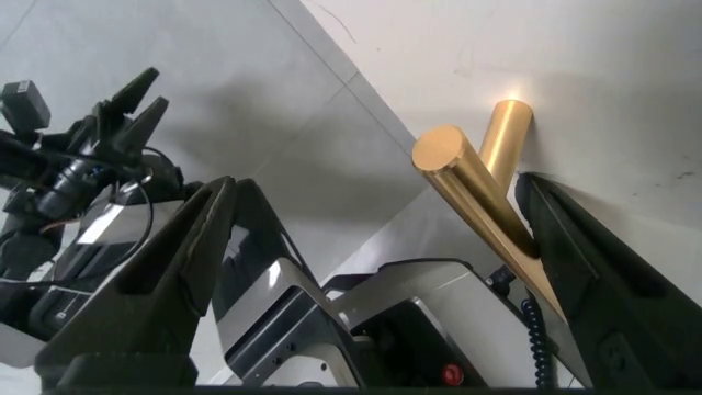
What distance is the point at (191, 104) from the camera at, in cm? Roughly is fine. 59 cm
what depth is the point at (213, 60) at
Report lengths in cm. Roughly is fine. 55 cm
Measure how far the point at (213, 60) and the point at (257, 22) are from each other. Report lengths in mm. 91 mm
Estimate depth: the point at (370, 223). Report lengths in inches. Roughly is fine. 36 in
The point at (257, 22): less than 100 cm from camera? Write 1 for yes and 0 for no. 1
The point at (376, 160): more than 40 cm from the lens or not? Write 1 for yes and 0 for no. 1
